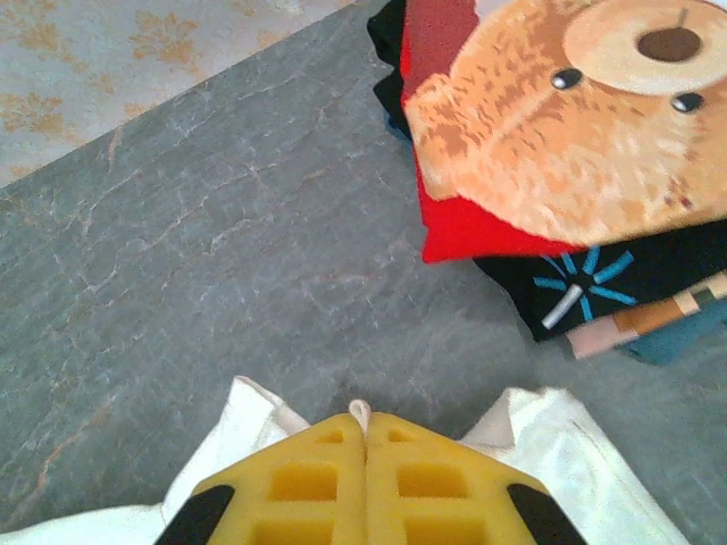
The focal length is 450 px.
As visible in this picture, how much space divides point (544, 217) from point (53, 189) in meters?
0.437

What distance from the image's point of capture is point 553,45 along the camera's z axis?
0.526 feet

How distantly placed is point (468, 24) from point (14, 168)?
0.453 metres

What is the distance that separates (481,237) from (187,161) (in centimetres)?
28.4

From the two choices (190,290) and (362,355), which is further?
(190,290)

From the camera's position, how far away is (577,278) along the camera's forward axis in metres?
0.179

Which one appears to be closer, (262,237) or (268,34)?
(262,237)

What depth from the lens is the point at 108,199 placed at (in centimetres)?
38.3

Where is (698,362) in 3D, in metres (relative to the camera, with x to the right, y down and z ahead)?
(0.169, 0.048, 0.226)

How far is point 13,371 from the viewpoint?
0.367 m

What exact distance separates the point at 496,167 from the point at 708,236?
8.8 centimetres

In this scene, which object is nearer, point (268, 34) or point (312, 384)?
point (312, 384)

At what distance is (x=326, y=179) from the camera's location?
1.053ft

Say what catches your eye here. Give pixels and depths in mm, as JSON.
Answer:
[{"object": "red shirt", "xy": [454, 228], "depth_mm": 177}]

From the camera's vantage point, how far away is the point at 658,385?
0.751ft

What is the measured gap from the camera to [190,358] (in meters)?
0.318

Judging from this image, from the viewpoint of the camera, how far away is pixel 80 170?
40.4 cm

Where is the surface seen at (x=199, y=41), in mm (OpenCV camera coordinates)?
(-141, -190, 367)
